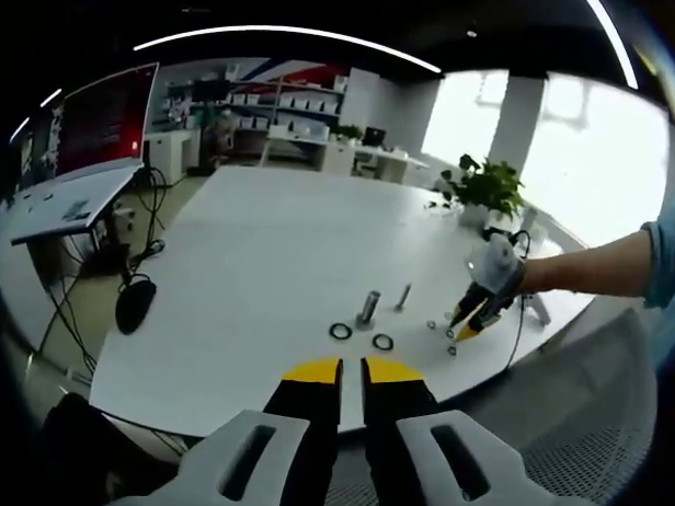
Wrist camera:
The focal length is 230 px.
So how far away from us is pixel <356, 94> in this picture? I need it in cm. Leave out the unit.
456

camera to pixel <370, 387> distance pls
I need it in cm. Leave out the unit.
8

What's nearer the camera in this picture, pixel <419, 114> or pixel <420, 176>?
pixel <420, 176>

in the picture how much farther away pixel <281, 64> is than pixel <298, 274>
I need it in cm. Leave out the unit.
348

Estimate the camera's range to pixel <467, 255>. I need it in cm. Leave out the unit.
70

